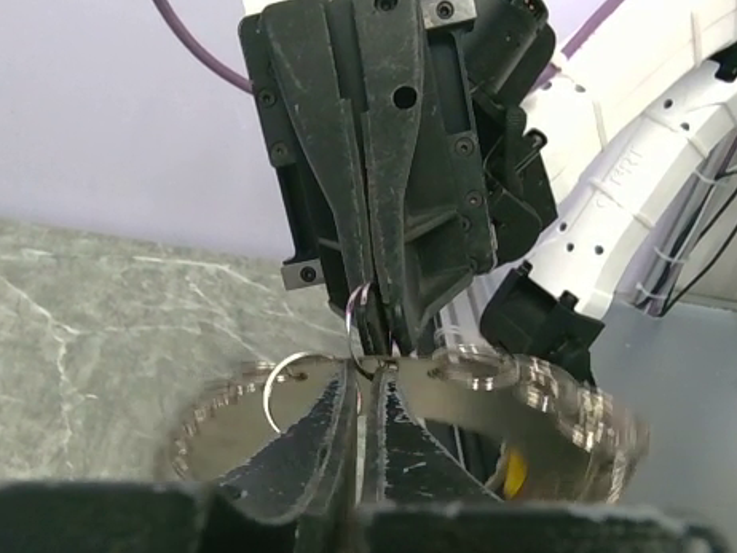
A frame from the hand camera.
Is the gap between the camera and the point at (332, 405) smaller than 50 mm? no
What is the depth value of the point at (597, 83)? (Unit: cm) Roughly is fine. 35 cm
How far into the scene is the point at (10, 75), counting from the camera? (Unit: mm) 684 mm
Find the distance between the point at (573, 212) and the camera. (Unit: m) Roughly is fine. 0.46 m
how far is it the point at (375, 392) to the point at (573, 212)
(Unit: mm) 378 mm
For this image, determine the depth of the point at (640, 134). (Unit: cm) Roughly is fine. 44 cm
